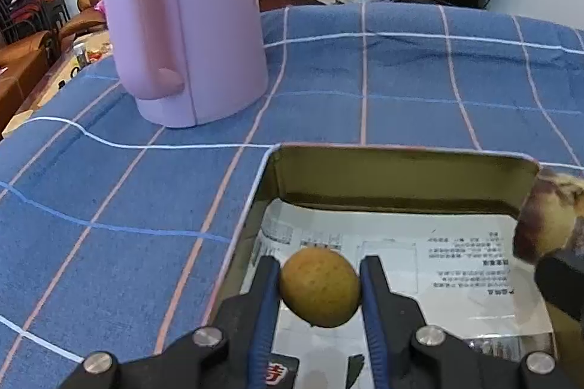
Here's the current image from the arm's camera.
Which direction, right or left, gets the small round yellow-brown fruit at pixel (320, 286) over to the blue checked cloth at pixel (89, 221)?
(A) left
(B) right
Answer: (A) left
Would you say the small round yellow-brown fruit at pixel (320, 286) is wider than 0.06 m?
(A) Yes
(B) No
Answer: (B) No
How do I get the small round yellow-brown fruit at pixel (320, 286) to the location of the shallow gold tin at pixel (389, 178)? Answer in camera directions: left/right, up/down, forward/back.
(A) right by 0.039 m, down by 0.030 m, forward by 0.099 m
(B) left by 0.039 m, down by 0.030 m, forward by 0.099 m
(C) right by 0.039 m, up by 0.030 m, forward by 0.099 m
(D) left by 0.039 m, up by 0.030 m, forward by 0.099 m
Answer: (C) right by 0.039 m, up by 0.030 m, forward by 0.099 m
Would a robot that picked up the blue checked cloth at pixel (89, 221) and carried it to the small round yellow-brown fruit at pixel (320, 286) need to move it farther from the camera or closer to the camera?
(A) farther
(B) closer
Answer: (B) closer
